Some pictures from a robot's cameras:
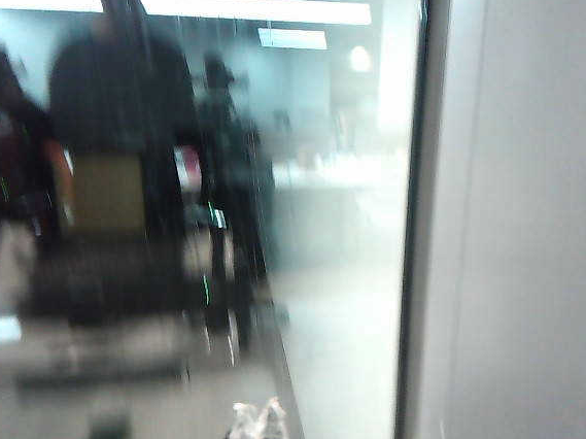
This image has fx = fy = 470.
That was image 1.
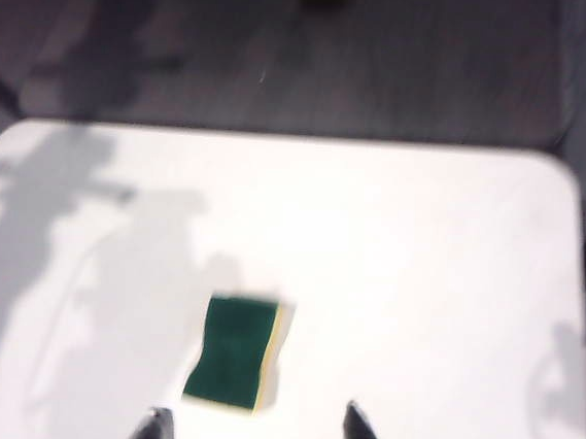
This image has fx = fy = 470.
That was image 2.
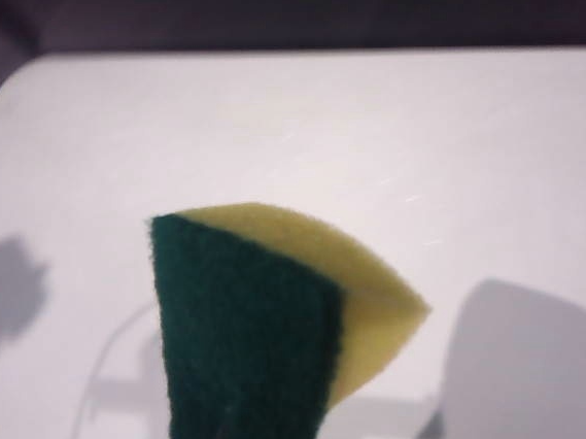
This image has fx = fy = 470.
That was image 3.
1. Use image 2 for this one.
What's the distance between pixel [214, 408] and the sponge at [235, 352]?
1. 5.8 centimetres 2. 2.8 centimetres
1. 5.8 centimetres
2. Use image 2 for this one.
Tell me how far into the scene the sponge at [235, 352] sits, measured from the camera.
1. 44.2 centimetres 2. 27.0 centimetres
1. 44.2 centimetres
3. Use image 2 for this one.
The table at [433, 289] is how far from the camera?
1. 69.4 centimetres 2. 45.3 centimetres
2. 45.3 centimetres
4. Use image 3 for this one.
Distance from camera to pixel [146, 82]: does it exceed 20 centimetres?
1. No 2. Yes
2. Yes
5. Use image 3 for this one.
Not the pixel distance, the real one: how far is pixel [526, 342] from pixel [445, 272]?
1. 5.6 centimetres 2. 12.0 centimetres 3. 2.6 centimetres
1. 5.6 centimetres
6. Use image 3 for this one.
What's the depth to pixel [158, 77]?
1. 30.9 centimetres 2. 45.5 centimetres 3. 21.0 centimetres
2. 45.5 centimetres
